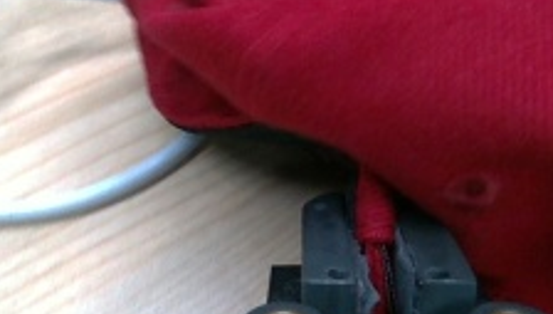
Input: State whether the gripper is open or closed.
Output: The gripper is nearly closed, pinching part of the fabric between its jaws.
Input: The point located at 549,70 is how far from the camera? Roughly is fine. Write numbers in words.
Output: eight centimetres
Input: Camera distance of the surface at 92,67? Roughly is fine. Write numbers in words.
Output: eighteen centimetres
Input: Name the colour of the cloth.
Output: Red
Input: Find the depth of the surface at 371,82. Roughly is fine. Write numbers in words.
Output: nine centimetres
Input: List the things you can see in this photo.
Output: Fabric, cable, gripper, wooden surface
